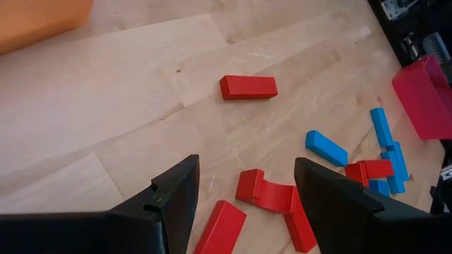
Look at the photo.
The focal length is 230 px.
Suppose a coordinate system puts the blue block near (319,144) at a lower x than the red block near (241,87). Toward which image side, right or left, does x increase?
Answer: left
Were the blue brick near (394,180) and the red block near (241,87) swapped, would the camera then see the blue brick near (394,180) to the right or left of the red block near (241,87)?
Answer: left
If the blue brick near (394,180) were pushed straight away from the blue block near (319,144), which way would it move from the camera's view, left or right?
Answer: right
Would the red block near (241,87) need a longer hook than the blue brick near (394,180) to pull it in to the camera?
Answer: no
